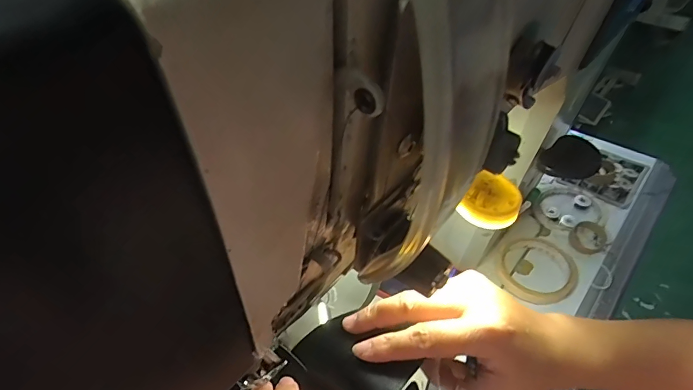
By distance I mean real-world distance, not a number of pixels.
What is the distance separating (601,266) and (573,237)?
4.6 cm

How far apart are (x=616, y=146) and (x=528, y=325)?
0.509m

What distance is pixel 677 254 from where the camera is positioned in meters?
1.406

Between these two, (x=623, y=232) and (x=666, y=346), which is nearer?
(x=666, y=346)

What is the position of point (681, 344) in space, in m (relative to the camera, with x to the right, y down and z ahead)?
(0.248, 0.111, 0.313)

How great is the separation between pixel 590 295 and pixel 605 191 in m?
0.171

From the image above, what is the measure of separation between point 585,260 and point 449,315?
13.84 inches

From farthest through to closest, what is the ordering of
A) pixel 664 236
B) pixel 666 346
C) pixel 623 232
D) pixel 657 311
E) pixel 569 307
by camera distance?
pixel 664 236, pixel 657 311, pixel 623 232, pixel 569 307, pixel 666 346

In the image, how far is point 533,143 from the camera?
1.150 ft

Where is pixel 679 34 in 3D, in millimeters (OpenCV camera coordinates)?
(1353, -651, 1719)

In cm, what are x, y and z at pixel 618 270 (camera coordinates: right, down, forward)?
(33.2, 9.2, 51.8)

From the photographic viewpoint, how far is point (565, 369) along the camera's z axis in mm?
252

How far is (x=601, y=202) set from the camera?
1.897 feet

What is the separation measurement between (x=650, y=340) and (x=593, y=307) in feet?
0.679

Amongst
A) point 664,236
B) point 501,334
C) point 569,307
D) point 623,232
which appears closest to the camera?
point 501,334

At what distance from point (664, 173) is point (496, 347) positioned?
544 mm

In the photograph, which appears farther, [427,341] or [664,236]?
[664,236]

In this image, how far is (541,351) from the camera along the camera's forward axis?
9.67 inches

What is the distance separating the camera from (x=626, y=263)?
0.529 metres

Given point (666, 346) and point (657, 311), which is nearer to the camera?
point (666, 346)

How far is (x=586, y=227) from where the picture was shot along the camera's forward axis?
53.5cm

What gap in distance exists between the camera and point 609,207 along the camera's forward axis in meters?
0.575

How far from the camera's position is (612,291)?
50.9cm
